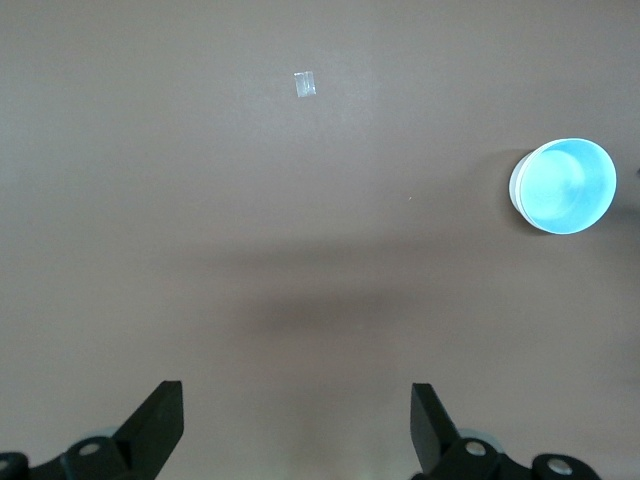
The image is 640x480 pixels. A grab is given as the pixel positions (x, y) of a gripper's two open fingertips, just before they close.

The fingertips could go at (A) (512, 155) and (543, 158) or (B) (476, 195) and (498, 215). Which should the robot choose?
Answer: A

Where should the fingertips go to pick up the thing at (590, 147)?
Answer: [[497, 188], [527, 187]]

